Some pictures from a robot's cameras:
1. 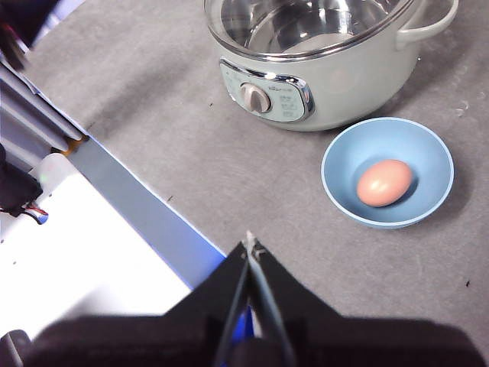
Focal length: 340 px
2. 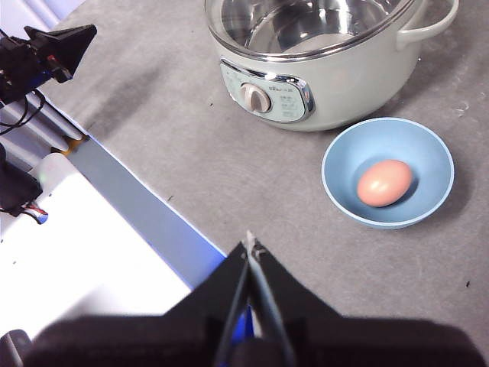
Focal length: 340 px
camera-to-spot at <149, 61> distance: 605mm
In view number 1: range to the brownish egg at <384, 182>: 350mm
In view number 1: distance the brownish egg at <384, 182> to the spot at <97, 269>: 361mm
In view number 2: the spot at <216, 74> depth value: 544mm
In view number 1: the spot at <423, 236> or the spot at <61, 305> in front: the spot at <423, 236>
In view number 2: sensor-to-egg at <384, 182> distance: 350mm
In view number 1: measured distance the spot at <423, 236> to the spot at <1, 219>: 584mm
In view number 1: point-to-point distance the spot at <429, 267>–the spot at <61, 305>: 424mm
